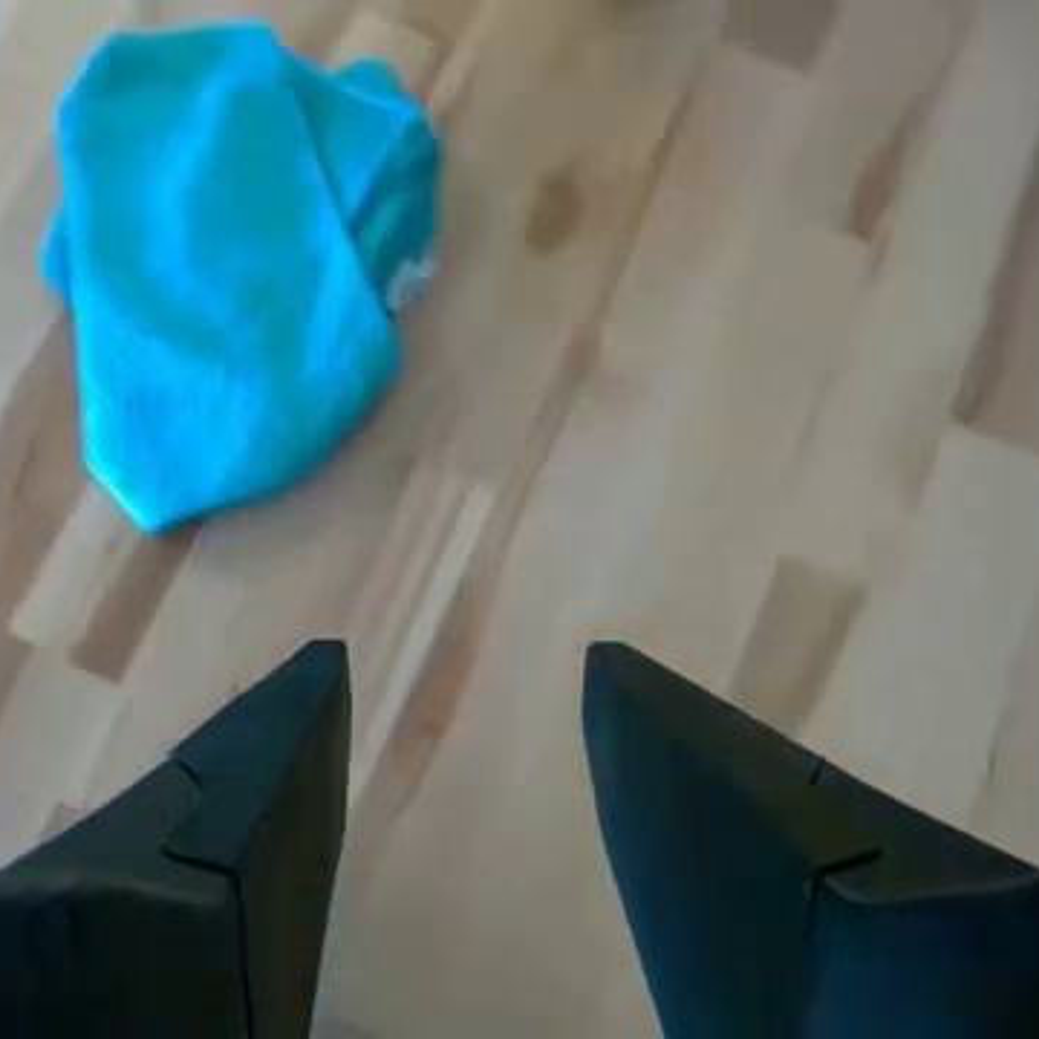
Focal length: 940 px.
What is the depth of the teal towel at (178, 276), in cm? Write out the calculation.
Real size ≈ 13.2 cm
Edges: (43, 268), (406, 291)
Apparent size = √((406 - 43)² + (291 - 268)²) = 364 px
Distance from the camera = focal length · real size / apparent size = 940 · 13.2 / 364 = 34.1 cm
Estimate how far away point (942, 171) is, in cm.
35.2
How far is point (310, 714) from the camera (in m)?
0.082
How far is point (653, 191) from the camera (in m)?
0.353
